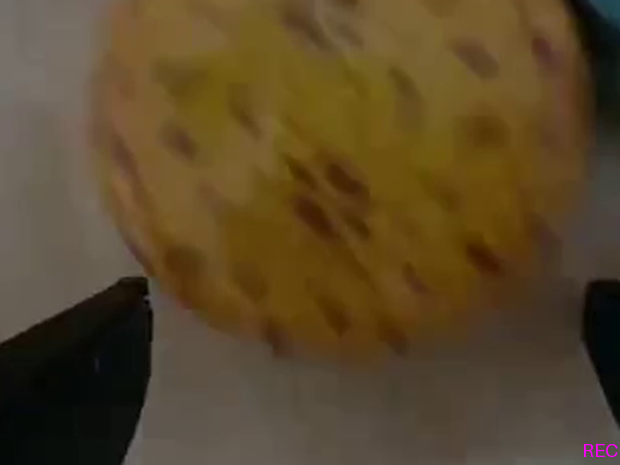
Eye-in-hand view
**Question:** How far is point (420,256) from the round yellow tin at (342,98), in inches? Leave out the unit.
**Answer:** 0.8

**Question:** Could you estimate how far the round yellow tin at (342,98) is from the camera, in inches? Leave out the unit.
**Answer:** 2.9

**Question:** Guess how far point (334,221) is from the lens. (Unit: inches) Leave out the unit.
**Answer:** 3.0

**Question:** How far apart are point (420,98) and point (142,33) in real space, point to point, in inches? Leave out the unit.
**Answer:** 1.4

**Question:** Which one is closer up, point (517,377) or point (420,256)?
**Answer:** point (420,256)

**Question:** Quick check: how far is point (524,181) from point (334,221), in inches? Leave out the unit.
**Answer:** 0.9

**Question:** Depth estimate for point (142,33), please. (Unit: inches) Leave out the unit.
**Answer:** 3.1

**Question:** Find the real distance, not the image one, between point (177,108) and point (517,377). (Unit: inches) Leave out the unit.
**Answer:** 2.9

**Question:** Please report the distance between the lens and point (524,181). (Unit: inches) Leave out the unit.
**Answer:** 3.0

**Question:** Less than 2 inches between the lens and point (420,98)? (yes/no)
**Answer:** no

